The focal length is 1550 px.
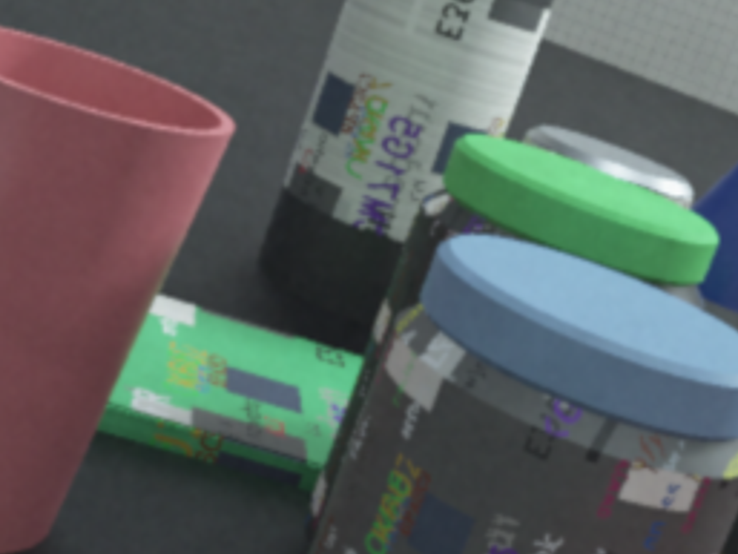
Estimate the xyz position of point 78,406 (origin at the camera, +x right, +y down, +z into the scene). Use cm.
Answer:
(-6.9, 3.1, 36.9)

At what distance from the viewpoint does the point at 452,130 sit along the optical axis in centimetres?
66.8

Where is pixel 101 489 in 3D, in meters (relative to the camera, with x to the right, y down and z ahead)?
(-0.074, 0.059, 0.431)

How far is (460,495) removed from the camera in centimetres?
30.3

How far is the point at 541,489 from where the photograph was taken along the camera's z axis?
29.7 cm

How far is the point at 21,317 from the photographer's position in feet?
1.144

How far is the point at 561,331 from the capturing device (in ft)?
0.970

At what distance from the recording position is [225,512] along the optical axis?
1.457 ft

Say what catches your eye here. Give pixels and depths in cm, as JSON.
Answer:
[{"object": "jar", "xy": [515, 546], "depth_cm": 30.0}, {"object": "cup", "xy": [10, 277], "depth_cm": 34.5}]

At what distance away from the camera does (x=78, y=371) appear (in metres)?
0.363

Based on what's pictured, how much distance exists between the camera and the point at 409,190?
0.671m
